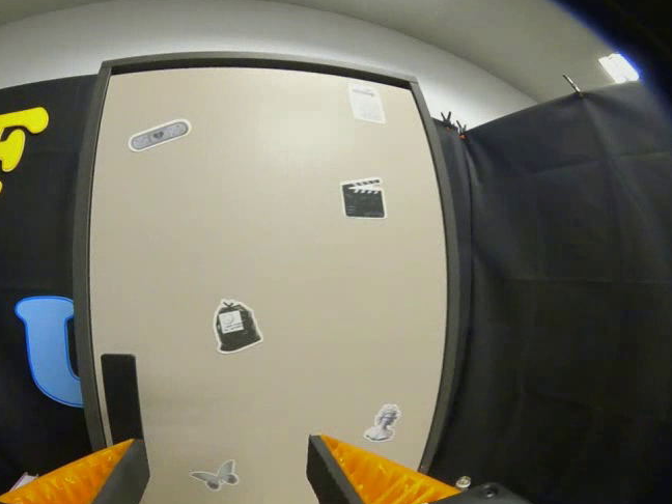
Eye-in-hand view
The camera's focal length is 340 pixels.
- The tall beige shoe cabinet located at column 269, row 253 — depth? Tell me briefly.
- 27.5 centimetres or so.
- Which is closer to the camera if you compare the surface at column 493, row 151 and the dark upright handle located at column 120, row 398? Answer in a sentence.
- The nearer one is the dark upright handle located at column 120, row 398.
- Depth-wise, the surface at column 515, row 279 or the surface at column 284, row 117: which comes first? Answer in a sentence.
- The closer one is the surface at column 284, row 117.
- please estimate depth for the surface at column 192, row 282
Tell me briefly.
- Close to 25.1 centimetres.
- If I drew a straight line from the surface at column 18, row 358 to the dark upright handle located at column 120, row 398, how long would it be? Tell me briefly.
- Estimated: 60.1 centimetres.
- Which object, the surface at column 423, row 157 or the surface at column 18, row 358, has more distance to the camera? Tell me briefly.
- Farther: the surface at column 18, row 358
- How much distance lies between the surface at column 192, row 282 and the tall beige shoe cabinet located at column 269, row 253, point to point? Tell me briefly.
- About 6.8 centimetres.
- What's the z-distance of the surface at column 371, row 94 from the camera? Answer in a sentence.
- It's about 32.8 centimetres away.
